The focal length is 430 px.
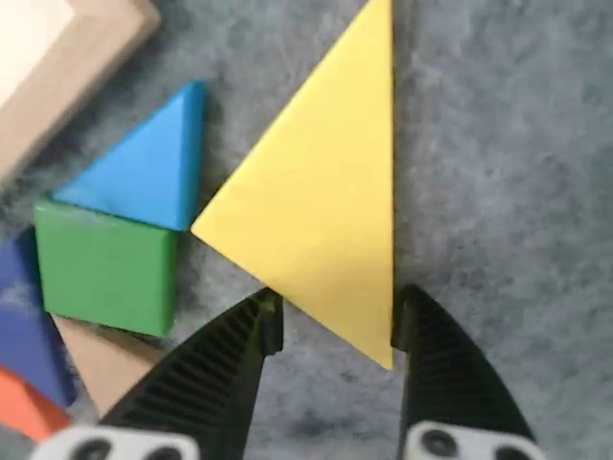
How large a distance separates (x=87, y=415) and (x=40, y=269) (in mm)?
67

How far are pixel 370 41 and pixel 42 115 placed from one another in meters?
0.070

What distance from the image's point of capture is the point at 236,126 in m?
0.099

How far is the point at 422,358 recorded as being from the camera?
94 mm

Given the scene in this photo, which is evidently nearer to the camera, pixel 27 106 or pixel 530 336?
pixel 27 106

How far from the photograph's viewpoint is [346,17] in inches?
3.39

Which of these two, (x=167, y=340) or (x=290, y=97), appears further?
(x=167, y=340)

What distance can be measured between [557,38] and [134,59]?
0.086 meters

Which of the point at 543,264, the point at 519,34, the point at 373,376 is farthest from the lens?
the point at 373,376

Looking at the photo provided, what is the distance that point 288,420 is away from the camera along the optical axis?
0.480ft

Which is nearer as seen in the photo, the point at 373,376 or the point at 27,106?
the point at 27,106

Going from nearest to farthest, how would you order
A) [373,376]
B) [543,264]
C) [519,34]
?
[519,34]
[543,264]
[373,376]

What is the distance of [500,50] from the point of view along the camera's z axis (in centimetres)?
8.6

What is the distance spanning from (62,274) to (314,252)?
6.7 cm

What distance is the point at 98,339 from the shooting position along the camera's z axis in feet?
0.422

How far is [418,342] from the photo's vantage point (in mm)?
98

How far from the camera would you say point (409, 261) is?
112mm

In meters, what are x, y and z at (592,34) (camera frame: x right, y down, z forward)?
(0.056, -0.036, 0.083)

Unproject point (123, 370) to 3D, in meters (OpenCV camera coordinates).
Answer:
(-0.054, 0.044, 0.133)

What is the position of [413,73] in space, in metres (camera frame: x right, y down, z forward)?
(0.023, -0.031, 0.090)

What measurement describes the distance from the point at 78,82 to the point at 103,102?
0.012 metres

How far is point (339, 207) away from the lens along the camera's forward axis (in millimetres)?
98

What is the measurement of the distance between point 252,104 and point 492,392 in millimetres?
77
